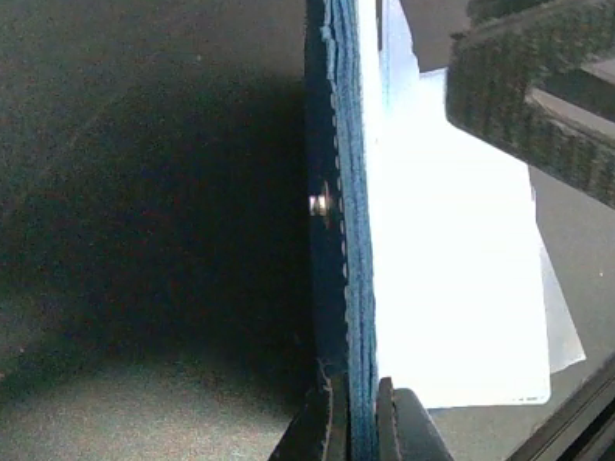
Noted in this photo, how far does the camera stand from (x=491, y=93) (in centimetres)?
10.3

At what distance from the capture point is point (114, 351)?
0.438 feet

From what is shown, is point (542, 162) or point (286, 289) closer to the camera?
point (542, 162)

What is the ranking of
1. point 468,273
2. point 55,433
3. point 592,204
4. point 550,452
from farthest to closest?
point 592,204, point 550,452, point 468,273, point 55,433

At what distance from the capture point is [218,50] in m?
0.158

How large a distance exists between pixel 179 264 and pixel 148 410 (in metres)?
0.033

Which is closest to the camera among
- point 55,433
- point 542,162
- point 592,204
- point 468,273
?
point 542,162

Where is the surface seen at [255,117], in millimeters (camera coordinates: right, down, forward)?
(-14, -30, 163)

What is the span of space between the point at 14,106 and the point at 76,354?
52mm

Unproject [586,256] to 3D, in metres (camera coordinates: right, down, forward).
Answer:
(0.127, 0.012, 0.269)

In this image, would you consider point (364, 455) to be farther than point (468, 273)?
No

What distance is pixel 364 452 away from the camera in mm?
83

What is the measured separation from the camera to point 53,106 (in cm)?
13.1

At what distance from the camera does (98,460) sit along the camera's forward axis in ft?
0.424

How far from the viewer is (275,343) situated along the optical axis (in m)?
0.159

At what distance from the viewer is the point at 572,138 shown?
0.099 meters

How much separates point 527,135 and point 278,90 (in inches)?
3.28

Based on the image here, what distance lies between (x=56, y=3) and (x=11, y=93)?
23 mm

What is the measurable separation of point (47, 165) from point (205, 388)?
61mm

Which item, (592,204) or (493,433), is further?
(592,204)

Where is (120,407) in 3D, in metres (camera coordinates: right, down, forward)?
(-0.039, 0.037, 0.133)

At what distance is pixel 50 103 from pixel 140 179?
24mm

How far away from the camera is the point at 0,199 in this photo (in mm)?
123
